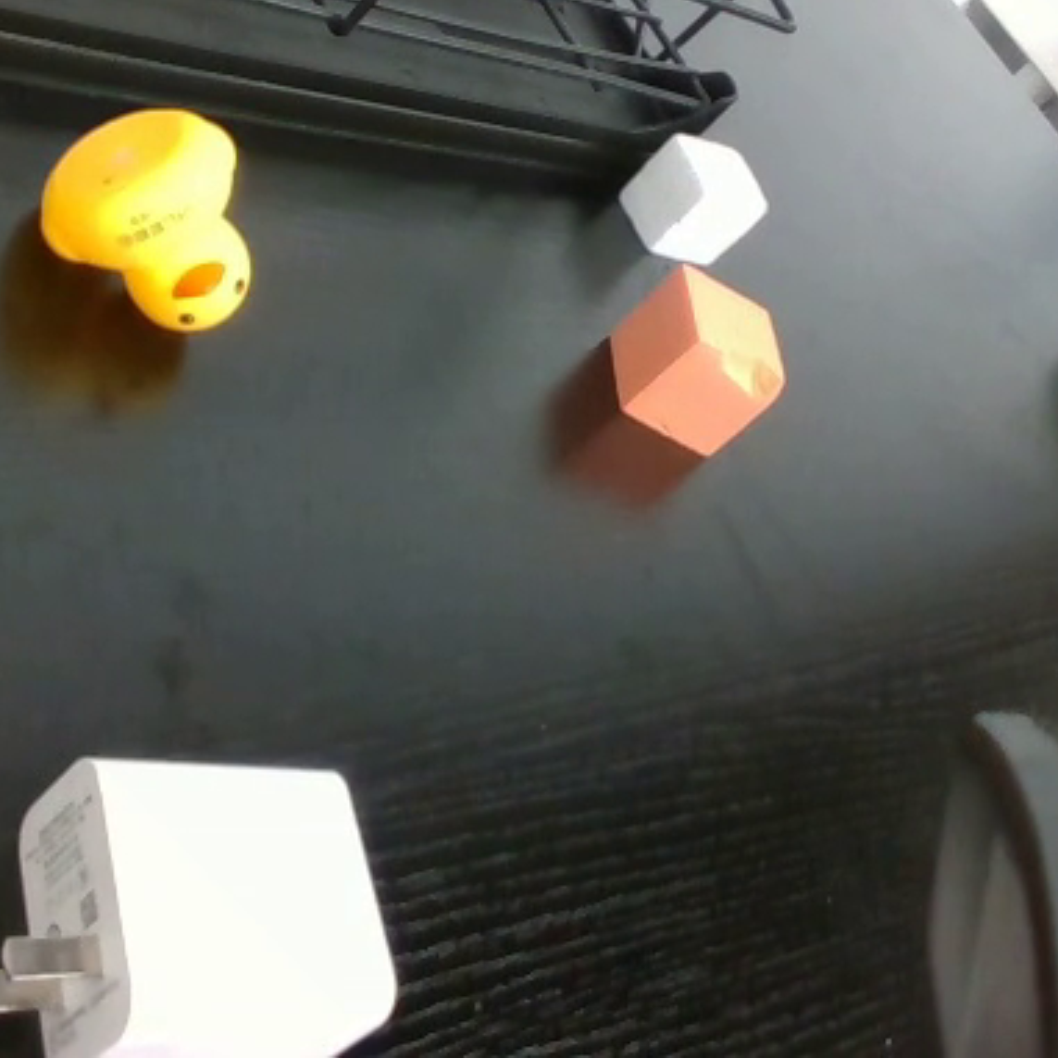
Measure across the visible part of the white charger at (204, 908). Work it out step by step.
Physical size ~ 5.9 cm
Edges: (26, 908), (379, 908)
Size in the image = 379 - 26 = 353 px
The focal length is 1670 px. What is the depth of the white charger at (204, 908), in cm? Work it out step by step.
Distance = focal length * physical size / size in the image = 1670 * 5.9 / 353 = 27.9 cm
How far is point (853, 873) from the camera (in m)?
0.431
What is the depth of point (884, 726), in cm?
48.4
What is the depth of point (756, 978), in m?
0.384
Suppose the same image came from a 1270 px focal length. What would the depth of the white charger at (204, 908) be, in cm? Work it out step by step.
Distance = focal length * physical size / size in the image = 1270 * 5.9 / 353 = 21.2 cm
